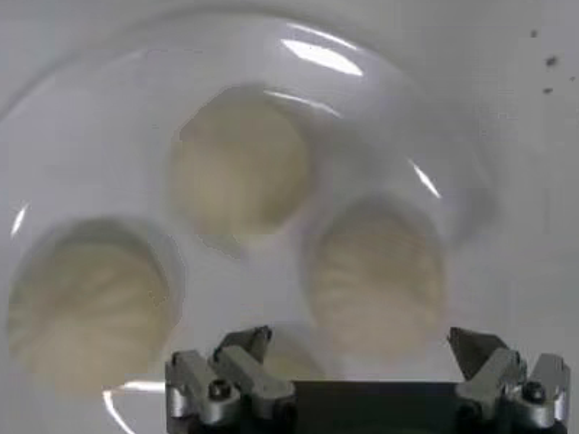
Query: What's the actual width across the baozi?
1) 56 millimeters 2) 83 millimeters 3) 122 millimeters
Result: 2
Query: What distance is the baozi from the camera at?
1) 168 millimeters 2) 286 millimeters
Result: 2
